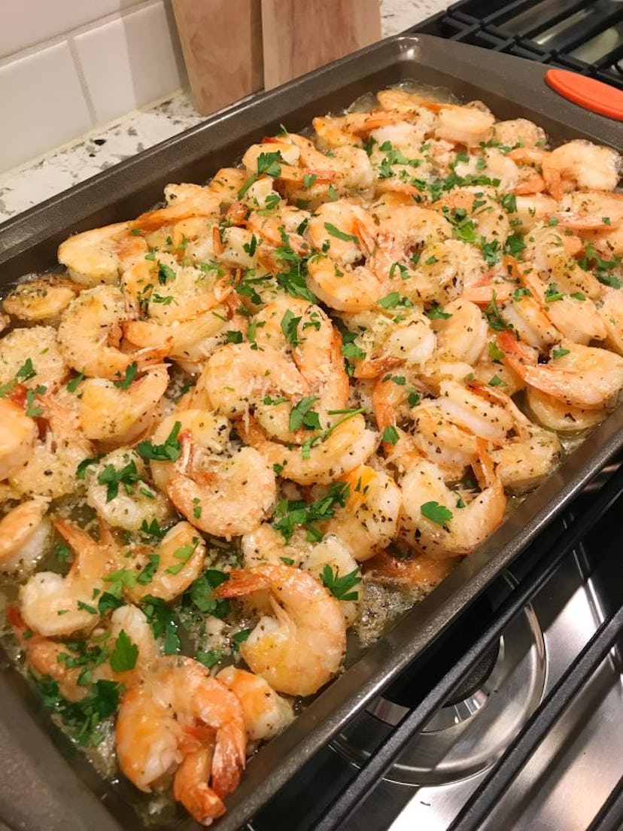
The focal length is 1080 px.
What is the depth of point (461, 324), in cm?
52.8
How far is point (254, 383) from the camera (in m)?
0.50
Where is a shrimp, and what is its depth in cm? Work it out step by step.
Location: (182, 735)
Edge pixels: (153, 662), (215, 817)
Apparent span = √((215 − 153)² + (817 − 662)²) = 167 px
Actual span ≈ 6.2 cm
Depth = focal length × actual span / apparent span = 1080 × 6.2 / 167 = 40.1 cm
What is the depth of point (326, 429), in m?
0.49
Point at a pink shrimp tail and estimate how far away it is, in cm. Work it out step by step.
Location: (241, 583)
Edge pixels: (213, 592), (266, 576)
Apparent span = √((266 − 213)² + (592 − 576)²) = 55 px
Actual span ≈ 2.3 cm
Depth = focal length × actual span / apparent span = 1080 × 2.3 / 55 = 45.2 cm
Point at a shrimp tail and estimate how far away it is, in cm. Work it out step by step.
Location: (198, 788)
Edge pixels: (189, 753), (207, 824)
Apparent span = √((207 − 189)² + (824 − 753)²) = 73 px
Actual span ≈ 2.7 cm
Depth = focal length × actual span / apparent span = 1080 × 2.7 / 73 = 39.9 cm
